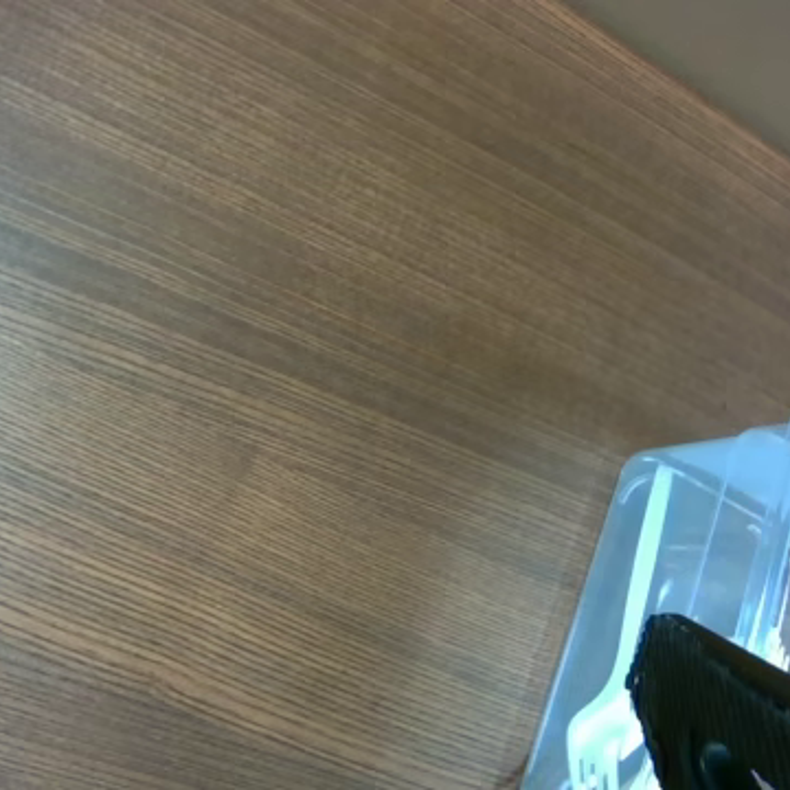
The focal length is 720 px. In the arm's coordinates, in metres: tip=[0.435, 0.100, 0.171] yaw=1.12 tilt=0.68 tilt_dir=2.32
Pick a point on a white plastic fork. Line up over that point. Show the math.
White plastic fork: at (604, 731)
Spot straight below the gripper: (165, 566)
Gap right in the image ≈ 0.193 m
Gap up in the image ≈ -0.073 m
Image right, in the arm's axes = (cos(yaw), sin(yaw)) = (cos(1.12), sin(1.12)) = (0.436, 0.900)
Image up, in the arm's axes = (-sin(yaw), cos(yaw)) = (-0.900, 0.436)
Move = gap right · image right + gap up · image up = 0.193 · (0.436, 0.900) + (-0.073) · (-0.900, 0.436) = (0.150, 0.142) m
Goal = tip + move = (0.435, 0.100) + (0.150, 0.142) = (0.585, 0.242) m
Length of the move = √(0.150² + 0.142²) = 0.207 m
Lined up before moving (within 0.02 m)? 0.207 ≥ 0.02, so no
